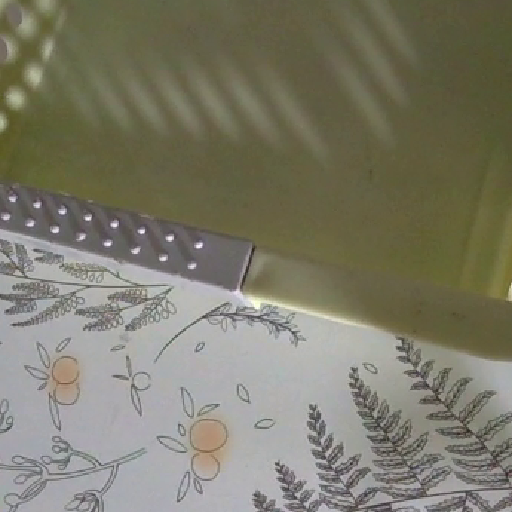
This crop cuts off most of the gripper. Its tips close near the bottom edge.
1. What's the horizontal offset of the pale yellow plastic basket at pixel (x=420, y=117) from the tool tip in this view? No need to be exact.
Right by 2 inches
2. Would the hand remain short of the pale yellow plastic basket at pixel (x=420, y=117) following a 3 inches forward move along its axis? Reply YES or NO.
YES
